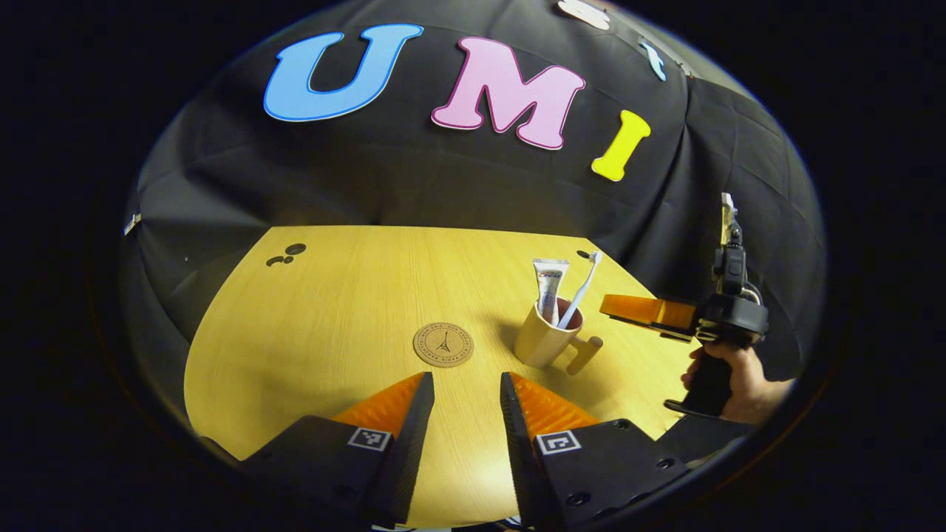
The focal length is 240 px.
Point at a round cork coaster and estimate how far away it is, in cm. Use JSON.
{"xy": [441, 340], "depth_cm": 35.2}
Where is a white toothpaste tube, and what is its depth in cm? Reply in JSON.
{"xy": [550, 268], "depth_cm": 30.5}
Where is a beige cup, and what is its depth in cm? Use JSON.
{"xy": [543, 340], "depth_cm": 31.1}
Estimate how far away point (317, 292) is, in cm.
36.9
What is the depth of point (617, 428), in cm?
6.3
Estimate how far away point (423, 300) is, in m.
0.424
